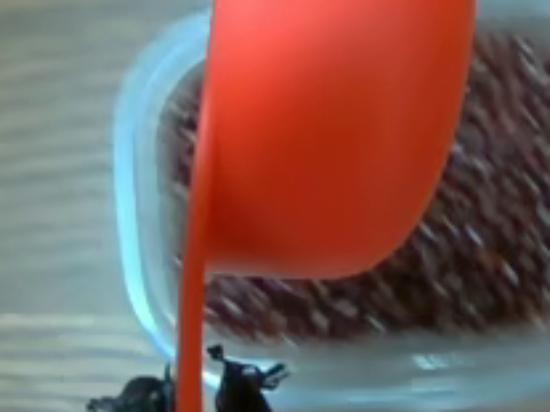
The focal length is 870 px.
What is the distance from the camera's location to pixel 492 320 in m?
0.272

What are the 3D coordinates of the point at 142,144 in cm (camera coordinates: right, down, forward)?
(-3.9, -1.8, 25.2)

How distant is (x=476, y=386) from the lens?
24.4cm

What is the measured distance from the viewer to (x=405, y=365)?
26.2 cm

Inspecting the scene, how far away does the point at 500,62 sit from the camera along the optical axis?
27.8cm

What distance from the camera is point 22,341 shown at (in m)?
0.327

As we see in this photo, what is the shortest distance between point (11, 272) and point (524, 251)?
18.4cm

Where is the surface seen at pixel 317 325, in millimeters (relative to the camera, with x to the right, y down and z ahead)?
(13, 36, 274)

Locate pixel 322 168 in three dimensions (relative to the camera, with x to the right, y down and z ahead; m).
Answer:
(0.005, -0.004, 0.093)

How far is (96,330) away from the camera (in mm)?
325

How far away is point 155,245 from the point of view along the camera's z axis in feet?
0.838

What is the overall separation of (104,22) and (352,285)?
13.8 centimetres

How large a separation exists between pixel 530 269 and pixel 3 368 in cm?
19.3

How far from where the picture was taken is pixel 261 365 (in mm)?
274

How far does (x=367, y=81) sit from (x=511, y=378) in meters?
0.172

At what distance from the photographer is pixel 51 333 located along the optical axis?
326mm
